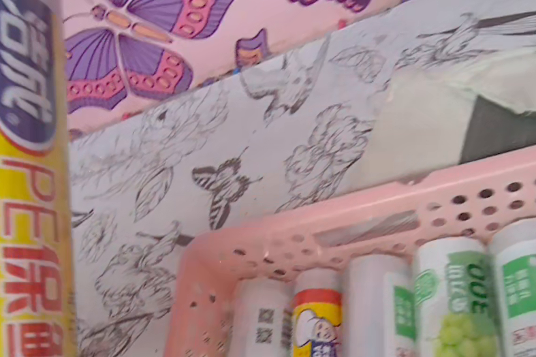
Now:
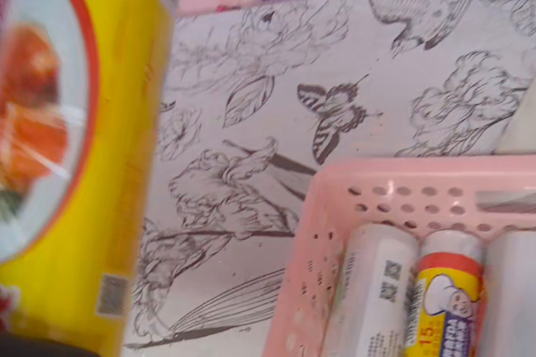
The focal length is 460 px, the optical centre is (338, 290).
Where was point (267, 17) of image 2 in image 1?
[161, 116]
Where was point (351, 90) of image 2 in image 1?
[235, 164]
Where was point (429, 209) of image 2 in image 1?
[287, 256]
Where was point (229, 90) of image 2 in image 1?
[136, 187]
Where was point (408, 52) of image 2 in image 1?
[277, 120]
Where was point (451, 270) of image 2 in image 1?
[314, 303]
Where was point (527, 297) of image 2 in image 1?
[369, 312]
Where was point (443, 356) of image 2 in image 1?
out of view
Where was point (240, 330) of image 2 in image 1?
out of view
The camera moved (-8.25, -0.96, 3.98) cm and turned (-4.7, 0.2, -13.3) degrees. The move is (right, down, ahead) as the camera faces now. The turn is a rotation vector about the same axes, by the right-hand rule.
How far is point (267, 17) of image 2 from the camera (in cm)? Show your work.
Same point in image 1: (161, 116)
Lens distortion: small, but non-square pixels can throw off triangulation
Estimated depth ≈ 49.7 cm
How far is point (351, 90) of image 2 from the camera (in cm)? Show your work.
Same point in image 1: (235, 164)
Lens distortion: small, but non-square pixels can throw off triangulation
Estimated depth ≈ 41.2 cm
